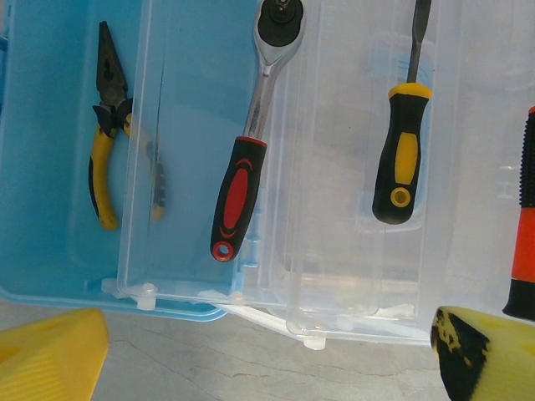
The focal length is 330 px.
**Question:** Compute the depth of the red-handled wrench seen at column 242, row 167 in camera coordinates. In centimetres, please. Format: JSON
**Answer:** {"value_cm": 17.0}

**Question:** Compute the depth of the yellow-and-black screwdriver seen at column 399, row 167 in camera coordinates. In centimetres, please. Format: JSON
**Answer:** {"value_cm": 14.0}

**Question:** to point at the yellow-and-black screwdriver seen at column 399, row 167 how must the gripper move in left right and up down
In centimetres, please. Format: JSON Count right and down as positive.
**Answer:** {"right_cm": 5.7, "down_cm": -2.4}

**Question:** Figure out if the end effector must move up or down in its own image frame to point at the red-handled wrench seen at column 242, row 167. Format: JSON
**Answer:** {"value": "up"}

